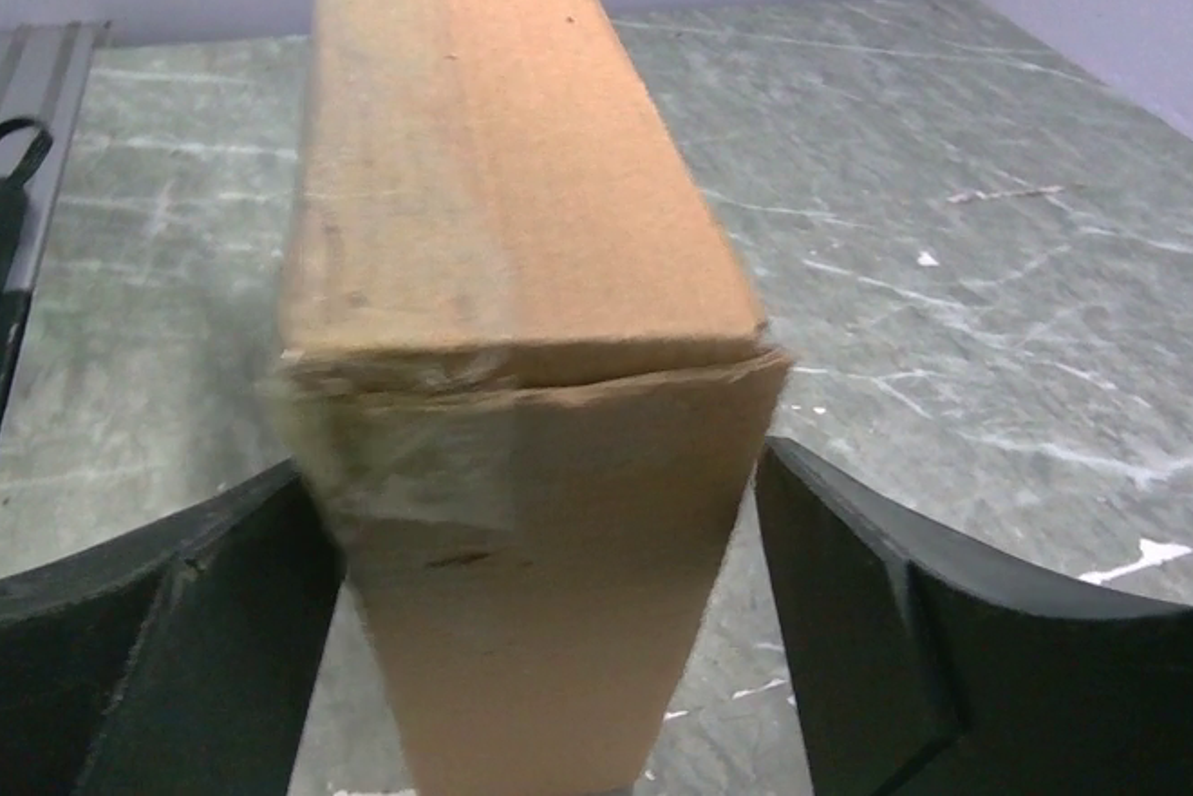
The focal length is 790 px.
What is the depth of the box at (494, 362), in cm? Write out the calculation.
Actual span ≈ 6.2 cm
Edge pixels: (280, 336), (775, 397)
Apparent span = √((775 - 280)² + (397 - 336)²) = 499 px
Depth = focal length · actual span / apparent span = 790 · 6.2 / 499 = 9.8 cm
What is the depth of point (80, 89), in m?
0.478
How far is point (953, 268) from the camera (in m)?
0.412
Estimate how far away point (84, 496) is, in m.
0.284
